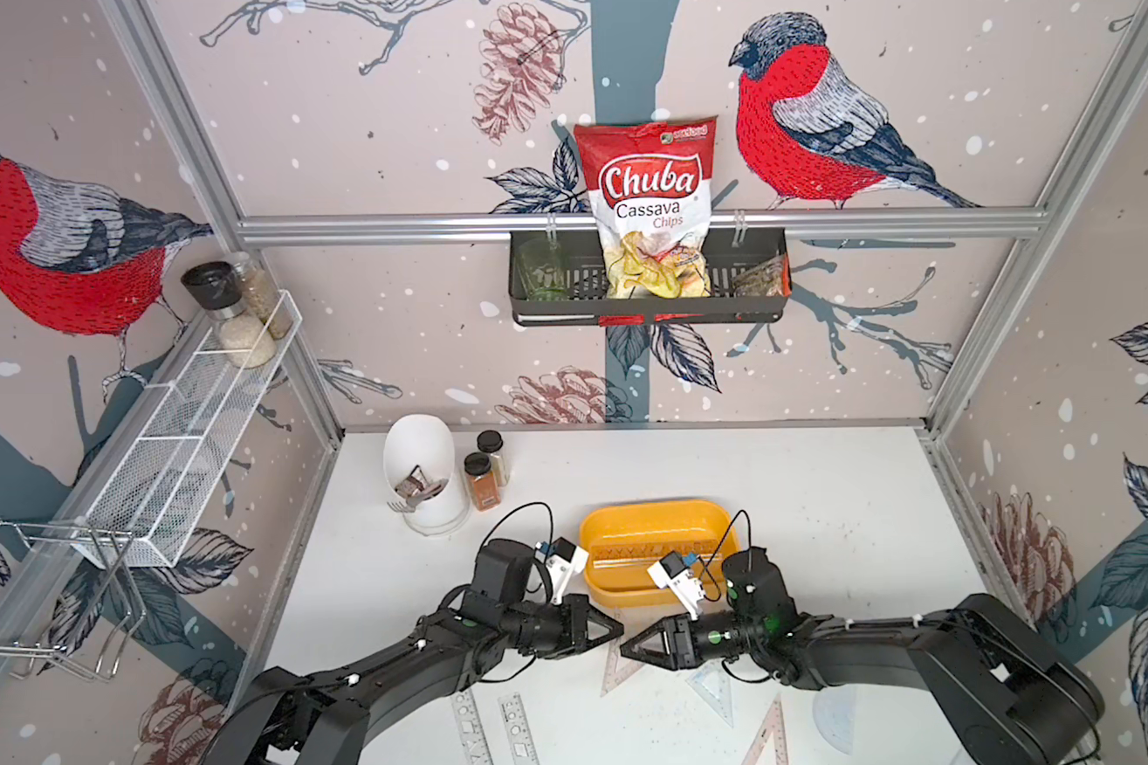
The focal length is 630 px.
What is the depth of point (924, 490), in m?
1.14
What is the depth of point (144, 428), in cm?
73.5
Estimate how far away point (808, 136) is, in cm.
88.8
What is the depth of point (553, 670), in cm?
91.7
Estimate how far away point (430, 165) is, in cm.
90.2
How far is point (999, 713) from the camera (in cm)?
47.2
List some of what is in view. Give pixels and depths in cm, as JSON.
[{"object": "pink right-angle set square", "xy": [772, 728], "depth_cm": 86.2}, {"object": "glass jar on shelf", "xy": [261, 295], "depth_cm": 86.4}, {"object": "brown spice bottle", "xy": [483, 480], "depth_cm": 105.3}, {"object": "chrome wire rack", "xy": [45, 596], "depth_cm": 59.9}, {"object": "white egg-shaped container", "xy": [422, 471], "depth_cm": 108.2}, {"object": "red Chuba cassava chips bag", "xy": [649, 183], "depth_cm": 81.9}]
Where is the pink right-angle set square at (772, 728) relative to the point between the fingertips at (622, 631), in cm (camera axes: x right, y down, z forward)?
20.5, 13.7, 2.4
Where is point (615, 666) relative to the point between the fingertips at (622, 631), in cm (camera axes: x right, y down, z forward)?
-1.0, 4.1, -1.9
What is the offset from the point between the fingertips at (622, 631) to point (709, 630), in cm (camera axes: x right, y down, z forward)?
10.7, -1.4, -5.1
